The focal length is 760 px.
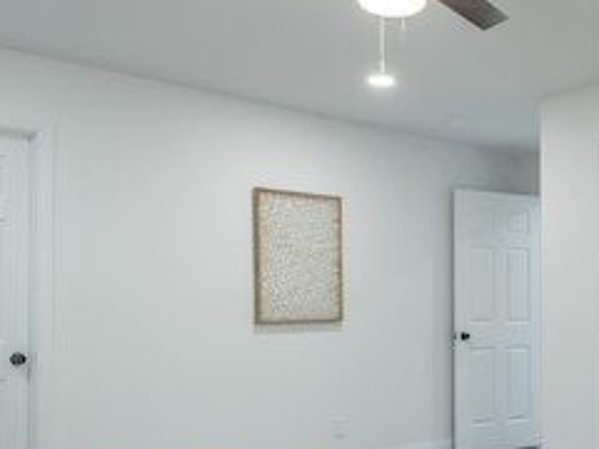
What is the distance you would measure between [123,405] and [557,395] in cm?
238

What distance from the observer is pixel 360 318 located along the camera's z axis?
520 cm

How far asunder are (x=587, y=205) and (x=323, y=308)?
1829 mm

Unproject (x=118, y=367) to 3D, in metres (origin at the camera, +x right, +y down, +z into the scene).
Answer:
(-0.92, 0.78, 4.34)

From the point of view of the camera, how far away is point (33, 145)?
4.32 metres

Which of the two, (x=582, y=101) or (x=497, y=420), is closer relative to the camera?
(x=582, y=101)

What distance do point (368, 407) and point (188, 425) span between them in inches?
49.6

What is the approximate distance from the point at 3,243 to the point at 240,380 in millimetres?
1416

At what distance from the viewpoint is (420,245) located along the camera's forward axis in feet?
18.1

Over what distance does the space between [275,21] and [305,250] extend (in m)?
1.78

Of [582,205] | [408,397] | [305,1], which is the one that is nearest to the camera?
[305,1]

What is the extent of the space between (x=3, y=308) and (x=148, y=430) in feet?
3.07

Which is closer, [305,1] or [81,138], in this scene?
[305,1]

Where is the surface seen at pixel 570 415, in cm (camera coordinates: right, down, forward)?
(153, 108, 407)

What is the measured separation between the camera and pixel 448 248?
566 cm

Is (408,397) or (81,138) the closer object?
(81,138)

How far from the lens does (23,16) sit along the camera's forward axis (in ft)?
12.4

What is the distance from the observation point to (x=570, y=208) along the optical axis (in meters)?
4.20

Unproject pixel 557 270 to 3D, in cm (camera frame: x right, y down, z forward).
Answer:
(149, 26, 424)

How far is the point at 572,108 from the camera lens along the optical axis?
4.26 m

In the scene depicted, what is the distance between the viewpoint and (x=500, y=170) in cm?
616

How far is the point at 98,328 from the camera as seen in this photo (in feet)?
14.1

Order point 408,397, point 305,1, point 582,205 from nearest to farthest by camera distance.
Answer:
point 305,1 → point 582,205 → point 408,397
